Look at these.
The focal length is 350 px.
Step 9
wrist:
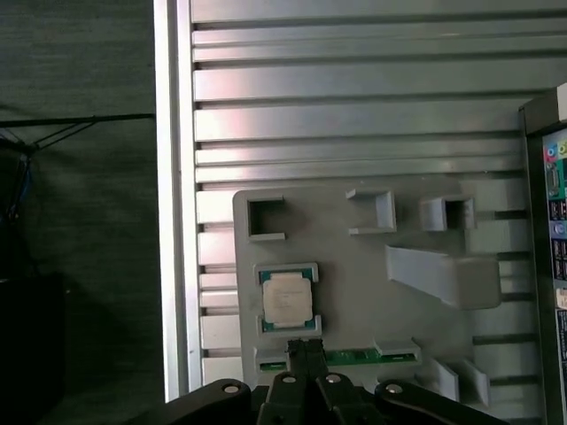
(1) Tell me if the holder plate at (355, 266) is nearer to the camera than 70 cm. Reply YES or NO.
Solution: YES
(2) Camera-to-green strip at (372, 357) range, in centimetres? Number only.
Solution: 31.1
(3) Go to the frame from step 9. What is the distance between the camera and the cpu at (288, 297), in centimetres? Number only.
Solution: 31.4
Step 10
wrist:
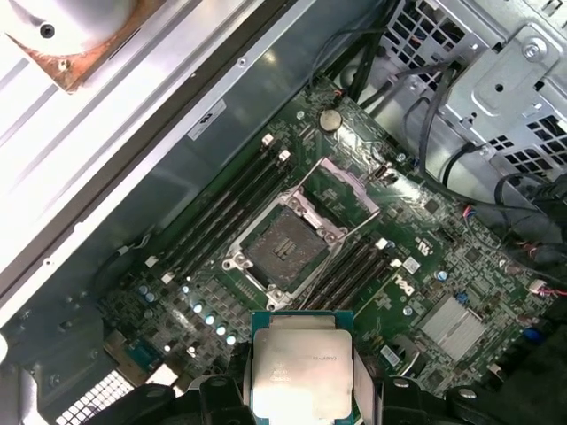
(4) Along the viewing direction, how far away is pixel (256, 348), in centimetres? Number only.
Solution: 15.1
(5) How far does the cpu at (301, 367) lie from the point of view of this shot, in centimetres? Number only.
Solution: 14.9
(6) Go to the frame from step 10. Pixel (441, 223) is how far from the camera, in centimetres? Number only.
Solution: 32.4
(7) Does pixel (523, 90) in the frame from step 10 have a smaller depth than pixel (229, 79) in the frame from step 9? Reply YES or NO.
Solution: YES
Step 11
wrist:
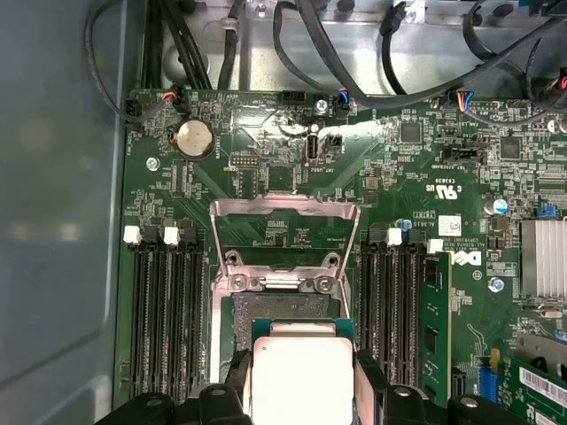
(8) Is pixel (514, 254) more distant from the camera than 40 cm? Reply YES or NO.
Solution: NO
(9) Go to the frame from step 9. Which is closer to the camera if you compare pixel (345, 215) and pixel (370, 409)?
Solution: pixel (370, 409)
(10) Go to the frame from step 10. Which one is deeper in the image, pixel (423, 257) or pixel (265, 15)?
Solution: pixel (423, 257)
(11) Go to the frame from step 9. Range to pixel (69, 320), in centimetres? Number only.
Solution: 115.5
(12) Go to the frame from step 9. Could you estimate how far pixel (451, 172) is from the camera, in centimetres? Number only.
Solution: 34.1
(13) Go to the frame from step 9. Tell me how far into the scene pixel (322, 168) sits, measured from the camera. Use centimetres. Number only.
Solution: 34.1
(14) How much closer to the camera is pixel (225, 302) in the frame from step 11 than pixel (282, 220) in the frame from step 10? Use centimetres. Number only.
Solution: 12.8
